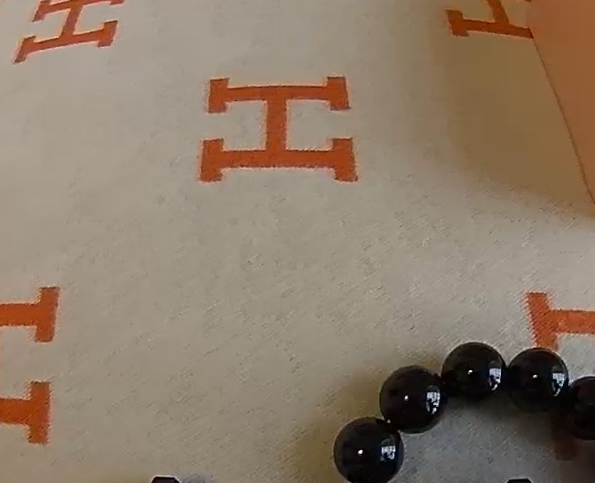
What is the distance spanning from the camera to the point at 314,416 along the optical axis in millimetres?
124

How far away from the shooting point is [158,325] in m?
0.138

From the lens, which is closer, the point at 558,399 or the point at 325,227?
the point at 558,399

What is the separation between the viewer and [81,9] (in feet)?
0.701

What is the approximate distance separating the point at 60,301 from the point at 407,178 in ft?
0.343

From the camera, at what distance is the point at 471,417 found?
12.1 centimetres

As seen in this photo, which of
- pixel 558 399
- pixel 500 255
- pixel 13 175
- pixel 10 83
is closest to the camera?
pixel 558 399

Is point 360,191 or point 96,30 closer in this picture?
point 360,191

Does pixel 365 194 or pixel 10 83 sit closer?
pixel 365 194

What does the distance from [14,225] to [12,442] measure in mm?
68

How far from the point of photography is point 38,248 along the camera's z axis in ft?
0.502

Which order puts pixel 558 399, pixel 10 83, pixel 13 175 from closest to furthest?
1. pixel 558 399
2. pixel 13 175
3. pixel 10 83

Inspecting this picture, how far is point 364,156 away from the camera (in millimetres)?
161

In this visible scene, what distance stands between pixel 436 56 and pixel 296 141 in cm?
6.3

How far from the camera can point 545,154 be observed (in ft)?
0.523

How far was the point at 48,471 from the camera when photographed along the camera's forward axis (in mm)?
120

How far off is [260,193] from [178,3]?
10.7 cm

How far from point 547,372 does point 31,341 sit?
0.135 metres

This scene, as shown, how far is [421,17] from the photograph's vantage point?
0.195 metres

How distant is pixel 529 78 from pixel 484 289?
89 mm

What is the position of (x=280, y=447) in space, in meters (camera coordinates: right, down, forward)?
(-0.004, 0.048, 0.120)

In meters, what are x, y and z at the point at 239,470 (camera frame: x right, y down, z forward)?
(-0.014, 0.052, 0.118)

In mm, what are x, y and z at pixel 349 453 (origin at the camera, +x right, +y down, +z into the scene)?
(11, 44, 109)
